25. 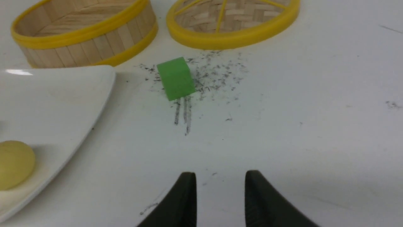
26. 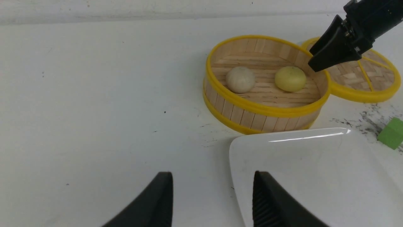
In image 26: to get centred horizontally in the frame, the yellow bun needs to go left.
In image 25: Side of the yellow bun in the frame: left.
